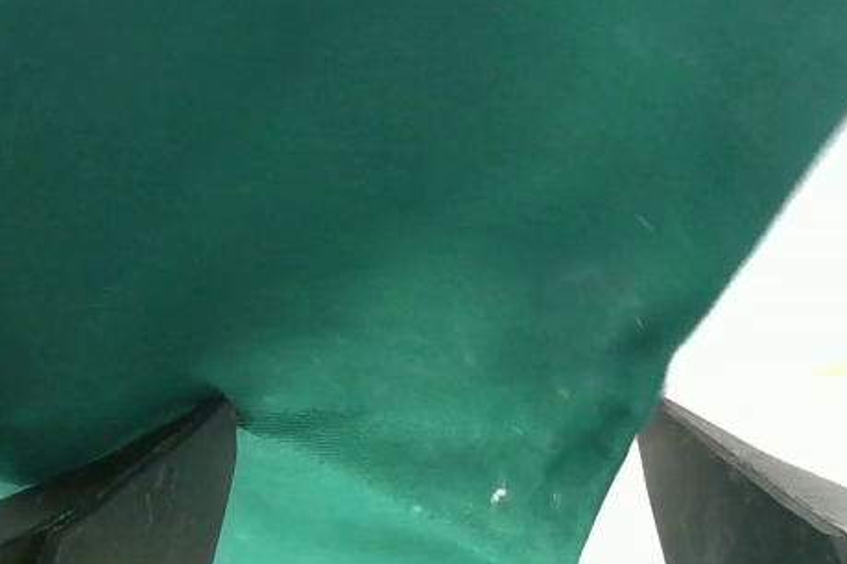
The cloth at pixel [397, 161] lies roughly 65 millimeters from the fingertips.
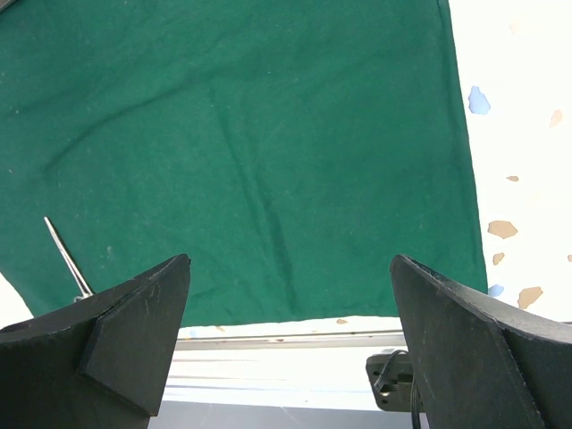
The cloth at pixel [281, 142] lies roughly 161 millimeters from the fingertips.
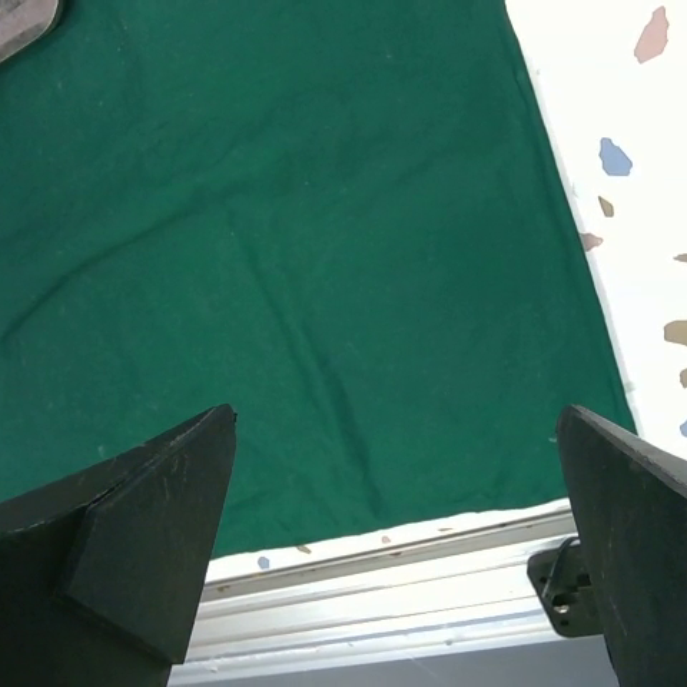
The cloth at pixel [289, 211] lies roughly 207 millimeters from the fingertips.
